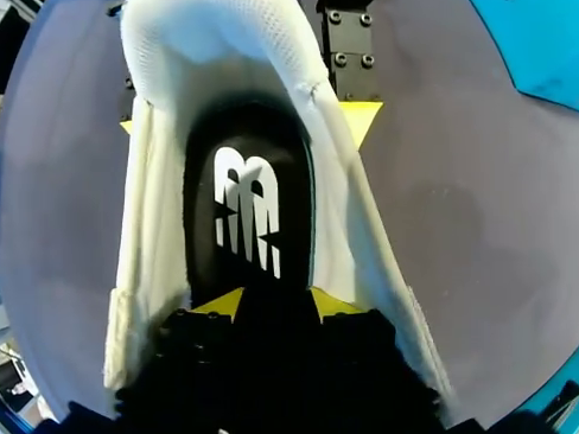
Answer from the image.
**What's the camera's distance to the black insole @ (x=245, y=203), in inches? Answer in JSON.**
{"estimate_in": 4.3}

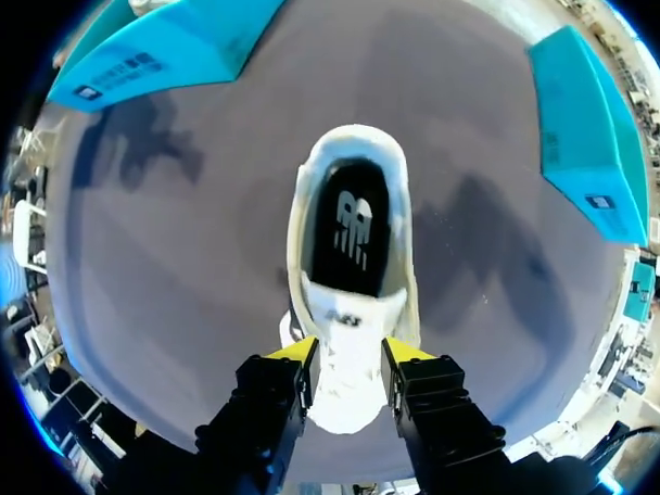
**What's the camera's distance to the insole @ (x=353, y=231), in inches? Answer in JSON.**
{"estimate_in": 7.0}

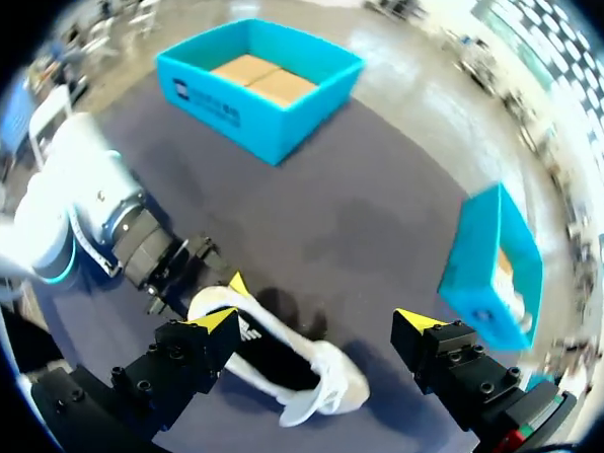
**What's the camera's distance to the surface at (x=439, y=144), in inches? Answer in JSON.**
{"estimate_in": 71.0}

